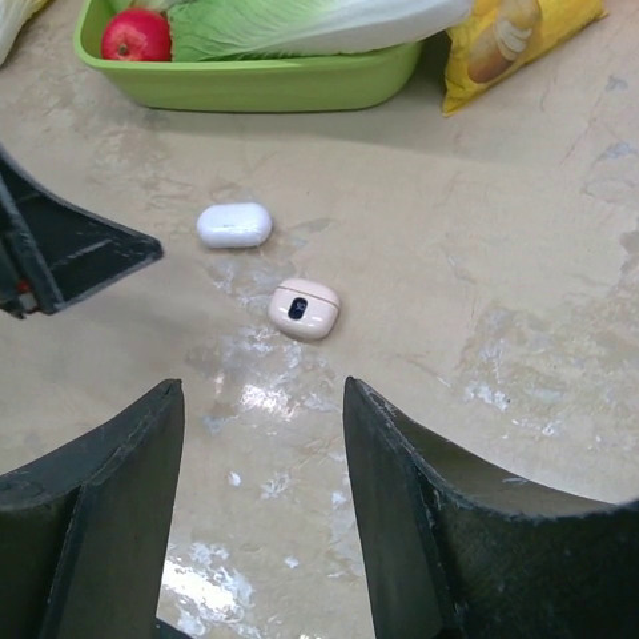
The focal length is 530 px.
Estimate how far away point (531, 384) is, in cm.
36.2
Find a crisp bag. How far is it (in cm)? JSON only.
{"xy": [505, 33], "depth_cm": 42.0}
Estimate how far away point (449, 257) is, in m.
0.41
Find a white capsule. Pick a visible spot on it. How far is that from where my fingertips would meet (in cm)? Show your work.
Where the fingertips would meet: pixel (261, 390), depth: about 14.9 cm
White capsule: pixel (224, 225), depth: about 44.9 cm
Forward = object depth - fingertip depth = 44.9 - 14.9 = 30.0 cm
Right of the fingertips: about -3.4 cm
Down from the fingertips: about -10.5 cm
Distance = sqrt(forward^2 + right^2 + down^2) = sqrt(30.0^2 + (-3.4)^2 + (-10.5)^2) = 32.0 cm
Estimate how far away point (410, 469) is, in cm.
8.2
